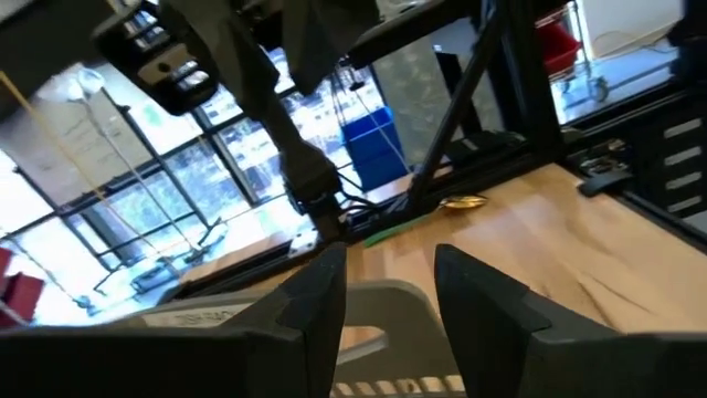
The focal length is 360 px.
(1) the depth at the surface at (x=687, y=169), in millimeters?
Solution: 537
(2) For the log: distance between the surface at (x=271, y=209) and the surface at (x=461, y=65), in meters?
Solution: 2.382
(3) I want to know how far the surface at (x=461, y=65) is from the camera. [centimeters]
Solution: 136.0
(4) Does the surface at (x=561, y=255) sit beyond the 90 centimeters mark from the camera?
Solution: no
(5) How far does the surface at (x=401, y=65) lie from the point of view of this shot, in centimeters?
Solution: 215.7
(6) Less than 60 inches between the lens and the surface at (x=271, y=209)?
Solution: no
